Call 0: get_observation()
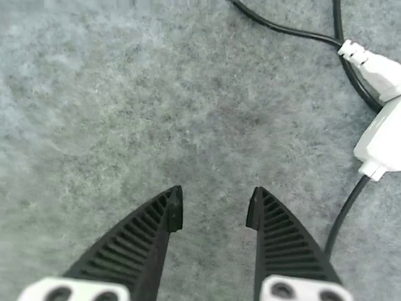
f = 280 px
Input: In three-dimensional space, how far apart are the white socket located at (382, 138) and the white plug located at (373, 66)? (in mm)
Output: Estimated: 36 millimeters.
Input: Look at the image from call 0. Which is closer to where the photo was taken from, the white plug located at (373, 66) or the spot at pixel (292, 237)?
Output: The spot at pixel (292, 237), I think.
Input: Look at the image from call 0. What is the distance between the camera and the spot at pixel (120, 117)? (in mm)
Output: Maybe 140 millimeters.
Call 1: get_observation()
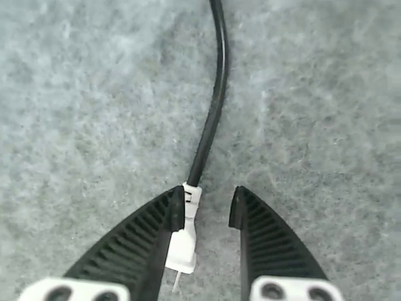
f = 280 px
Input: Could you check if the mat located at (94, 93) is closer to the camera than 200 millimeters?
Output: Yes.
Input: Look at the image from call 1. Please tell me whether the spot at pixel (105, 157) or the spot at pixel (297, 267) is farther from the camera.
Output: The spot at pixel (105, 157) is the more distant one.
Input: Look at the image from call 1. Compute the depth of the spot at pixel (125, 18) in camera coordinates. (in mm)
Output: Estimated at 128 millimeters.
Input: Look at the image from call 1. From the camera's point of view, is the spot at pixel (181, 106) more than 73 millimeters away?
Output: Yes.
